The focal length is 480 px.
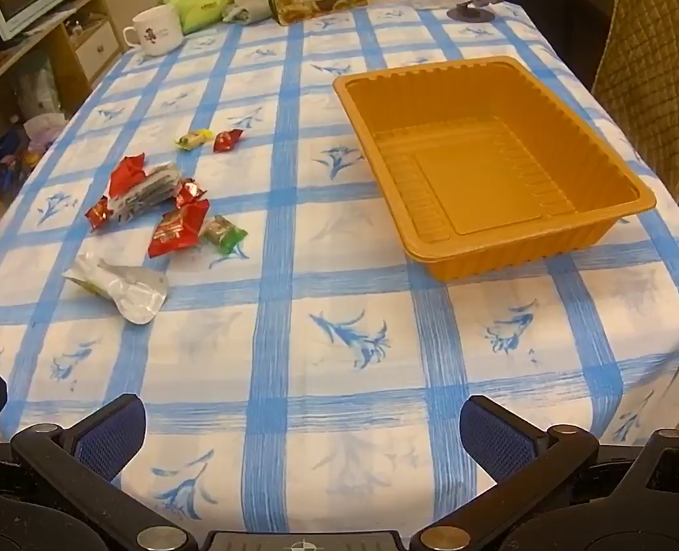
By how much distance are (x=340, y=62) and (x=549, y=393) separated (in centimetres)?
54.5

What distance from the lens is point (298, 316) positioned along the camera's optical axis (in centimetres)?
36.9

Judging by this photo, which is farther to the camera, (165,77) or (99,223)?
(165,77)

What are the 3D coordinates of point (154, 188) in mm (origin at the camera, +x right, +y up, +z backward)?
(-186, 88, -460)

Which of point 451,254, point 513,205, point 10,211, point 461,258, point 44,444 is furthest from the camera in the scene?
point 10,211

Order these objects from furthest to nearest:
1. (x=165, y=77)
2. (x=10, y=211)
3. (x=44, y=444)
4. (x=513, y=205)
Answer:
(x=165, y=77) > (x=10, y=211) > (x=513, y=205) > (x=44, y=444)

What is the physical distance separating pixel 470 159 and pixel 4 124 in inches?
62.67

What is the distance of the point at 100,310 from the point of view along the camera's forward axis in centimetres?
39.7

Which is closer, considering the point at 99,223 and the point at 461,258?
the point at 461,258

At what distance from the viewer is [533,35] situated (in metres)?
0.681

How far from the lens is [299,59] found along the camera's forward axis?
68.7 cm

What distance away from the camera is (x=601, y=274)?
1.183ft

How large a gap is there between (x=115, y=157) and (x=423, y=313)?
45.3 centimetres

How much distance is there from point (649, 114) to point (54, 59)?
1.638m

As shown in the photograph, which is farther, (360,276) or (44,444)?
(360,276)

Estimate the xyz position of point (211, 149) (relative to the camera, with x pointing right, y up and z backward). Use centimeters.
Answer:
(-14.8, 14.9, -54.3)

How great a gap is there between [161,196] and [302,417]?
0.279 metres

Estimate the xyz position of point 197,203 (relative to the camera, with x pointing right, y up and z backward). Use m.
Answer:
(-0.135, 0.069, -0.449)

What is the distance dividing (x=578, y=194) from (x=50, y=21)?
1.468 metres

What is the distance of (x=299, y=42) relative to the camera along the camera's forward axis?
73.5 cm

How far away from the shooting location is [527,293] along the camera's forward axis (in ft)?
1.175

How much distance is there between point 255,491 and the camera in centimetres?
28.2

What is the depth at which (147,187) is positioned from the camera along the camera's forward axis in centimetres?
46.2
